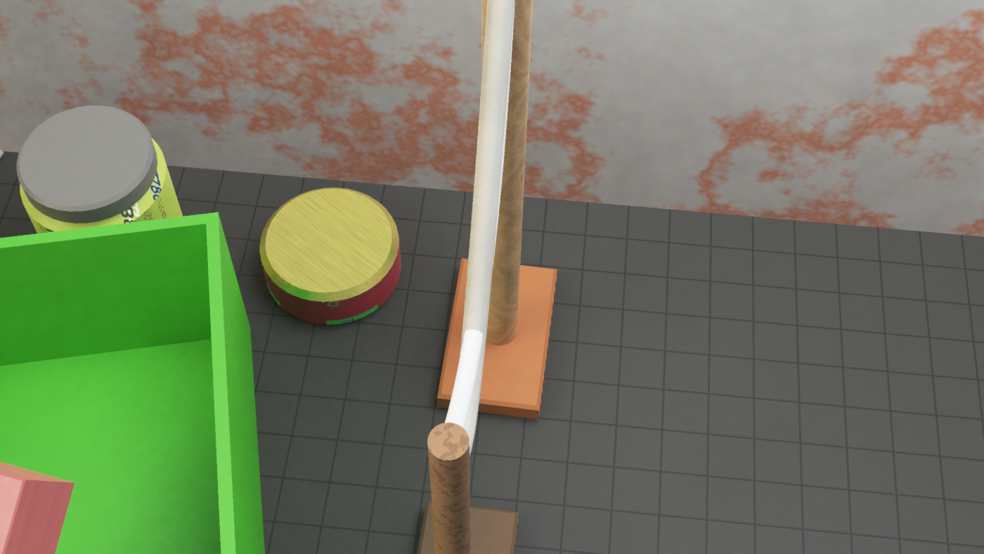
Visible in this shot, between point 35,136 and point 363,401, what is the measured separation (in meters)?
0.239

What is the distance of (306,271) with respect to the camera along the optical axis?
0.793m

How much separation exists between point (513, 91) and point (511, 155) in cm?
4.6

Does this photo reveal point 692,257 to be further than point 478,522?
Yes

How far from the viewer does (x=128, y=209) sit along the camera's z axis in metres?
0.729

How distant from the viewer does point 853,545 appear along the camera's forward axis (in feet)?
2.419

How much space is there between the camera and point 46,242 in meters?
0.700

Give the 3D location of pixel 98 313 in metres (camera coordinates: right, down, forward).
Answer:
(-0.227, 0.021, 0.762)

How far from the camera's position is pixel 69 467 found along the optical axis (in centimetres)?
75.6

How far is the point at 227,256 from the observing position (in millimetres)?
730

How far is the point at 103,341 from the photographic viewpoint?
78.7cm

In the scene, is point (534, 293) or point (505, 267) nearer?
point (505, 267)

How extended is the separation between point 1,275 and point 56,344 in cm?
7.7

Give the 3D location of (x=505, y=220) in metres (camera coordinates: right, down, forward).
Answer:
(0.007, -0.029, 0.682)

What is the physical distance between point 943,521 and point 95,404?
493 mm

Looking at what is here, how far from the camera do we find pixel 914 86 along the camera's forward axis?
1165 millimetres

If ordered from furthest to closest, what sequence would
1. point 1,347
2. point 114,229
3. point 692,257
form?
point 692,257, point 1,347, point 114,229

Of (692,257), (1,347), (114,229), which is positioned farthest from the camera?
(692,257)

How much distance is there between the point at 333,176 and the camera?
1.364 metres

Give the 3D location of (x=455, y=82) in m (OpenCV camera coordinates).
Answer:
(-0.033, -0.180, 1.223)

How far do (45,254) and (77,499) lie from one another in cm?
14.3

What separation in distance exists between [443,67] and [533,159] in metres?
0.151

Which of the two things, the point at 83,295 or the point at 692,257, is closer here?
the point at 83,295
